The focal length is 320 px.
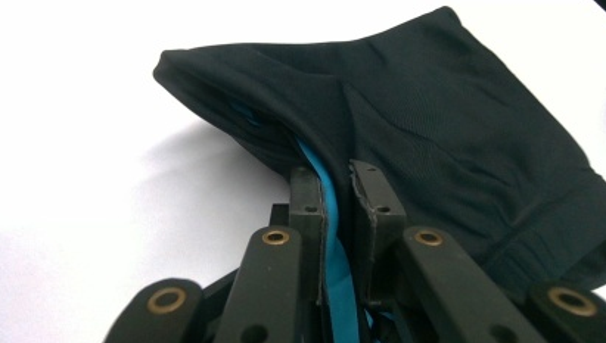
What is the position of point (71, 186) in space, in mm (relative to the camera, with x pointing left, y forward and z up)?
(88, 119, -6)

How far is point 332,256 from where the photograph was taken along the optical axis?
9.0cm

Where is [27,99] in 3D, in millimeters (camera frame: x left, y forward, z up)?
(113, 129, 30)

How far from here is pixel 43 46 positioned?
14.1cm

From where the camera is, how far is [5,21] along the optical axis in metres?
0.141

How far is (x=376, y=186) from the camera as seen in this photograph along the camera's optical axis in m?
0.089

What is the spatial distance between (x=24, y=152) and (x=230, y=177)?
78mm

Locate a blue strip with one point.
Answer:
(332, 214)

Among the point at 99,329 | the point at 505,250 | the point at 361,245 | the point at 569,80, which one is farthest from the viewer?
the point at 569,80

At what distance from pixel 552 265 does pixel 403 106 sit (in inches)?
3.75

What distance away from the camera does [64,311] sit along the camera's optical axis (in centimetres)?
10.2

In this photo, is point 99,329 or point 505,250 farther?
point 505,250

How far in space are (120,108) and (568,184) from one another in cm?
21.8

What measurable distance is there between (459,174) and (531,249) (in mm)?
42

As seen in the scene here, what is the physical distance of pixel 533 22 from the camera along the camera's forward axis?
30.3 cm

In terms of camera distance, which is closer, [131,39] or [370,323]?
[370,323]

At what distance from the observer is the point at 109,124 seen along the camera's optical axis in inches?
5.29

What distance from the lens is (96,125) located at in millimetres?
132
